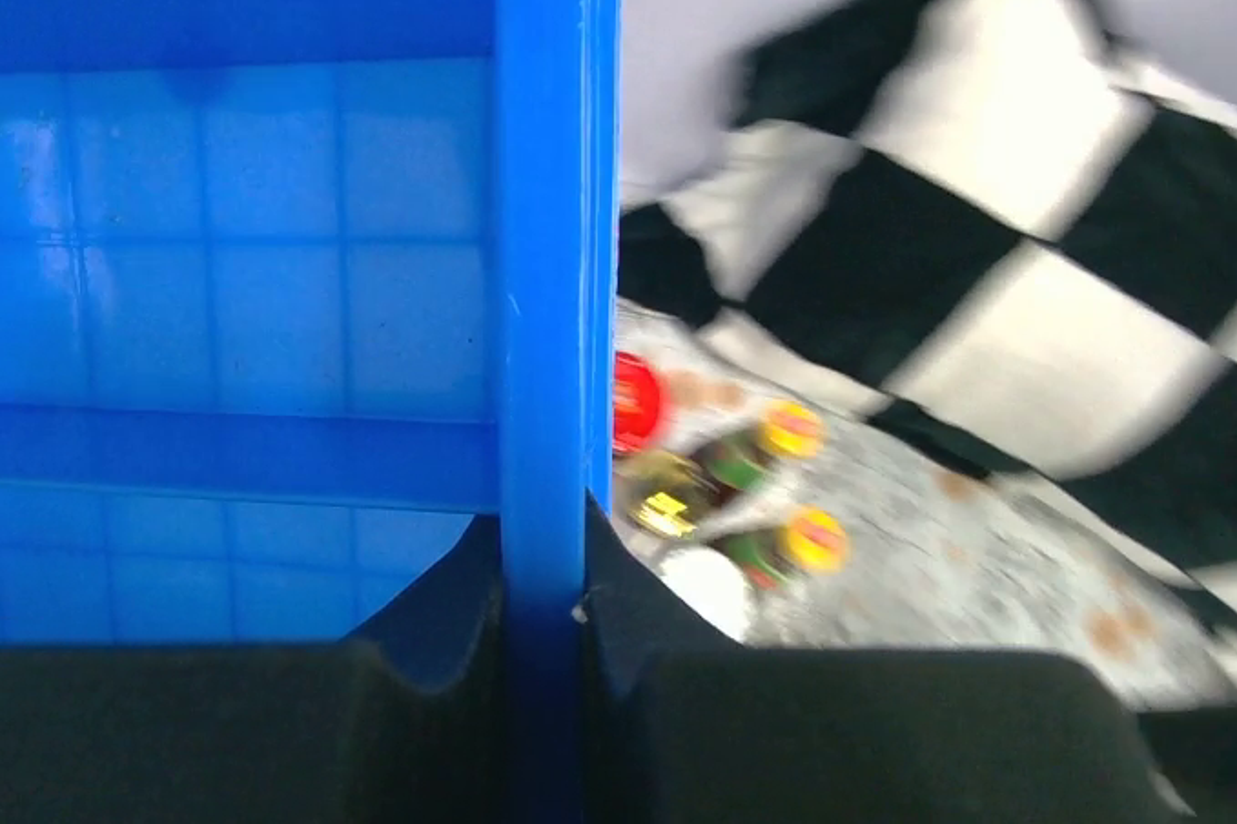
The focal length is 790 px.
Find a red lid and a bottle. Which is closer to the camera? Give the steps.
Red lid: at (636, 385), depth ≈ 48.6 cm
Bottle: at (793, 549), depth ≈ 42.1 cm
Compare the depths: 42.1 < 48.6
Closer: bottle
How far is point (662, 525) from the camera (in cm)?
48.9
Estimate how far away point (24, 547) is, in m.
0.218
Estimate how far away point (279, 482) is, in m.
0.152
